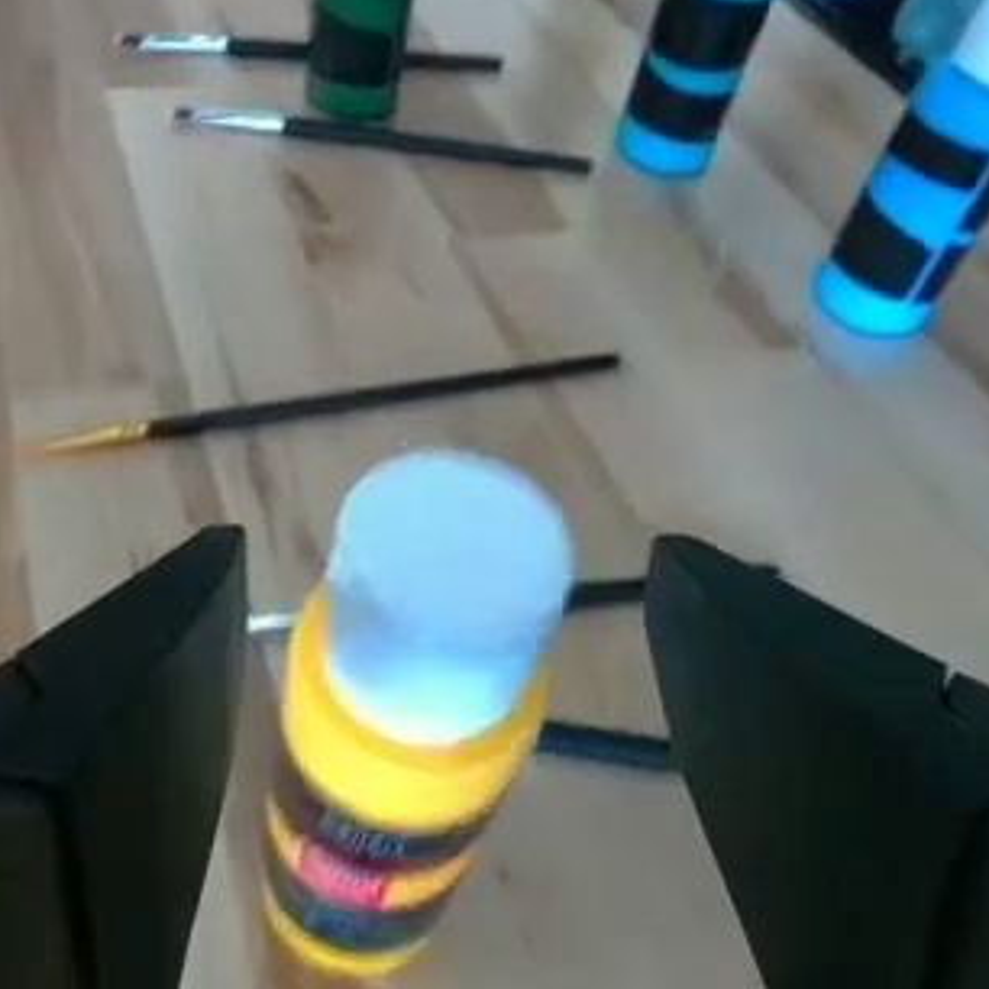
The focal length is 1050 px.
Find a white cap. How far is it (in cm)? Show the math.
Pixel: (454, 541)
Endpoints: (406, 742), (477, 457)
Size in pixels = √((477 − 406)² + (742 − 457)²) = 294 px
Actual size ≈ 3.4 cm
Depth = focal length × actual size ÷ size in pixels = 1050 × 3.4 ÷ 294 = 12.1 cm
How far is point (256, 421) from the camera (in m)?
0.26
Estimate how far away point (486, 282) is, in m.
0.31
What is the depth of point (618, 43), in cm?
43.1
